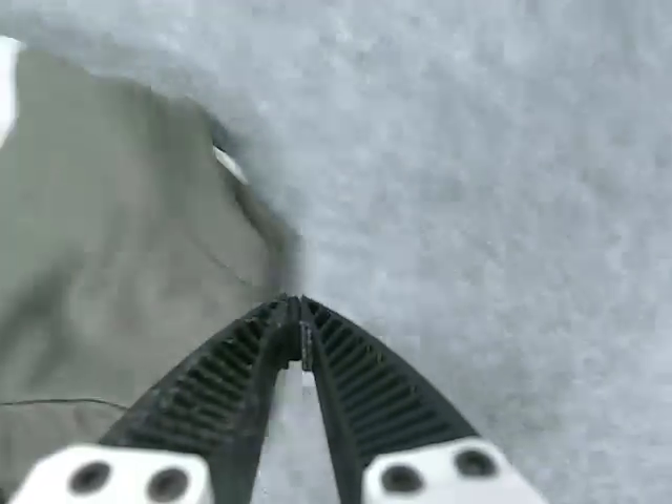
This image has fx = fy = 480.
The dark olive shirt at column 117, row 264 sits 18.3 cm from the camera.
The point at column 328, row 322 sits 12.3 cm from the camera.
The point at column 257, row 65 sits 18.1 cm from the camera.
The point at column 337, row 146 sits 19.2 cm from the camera.
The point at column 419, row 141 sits 19.8 cm from the camera.
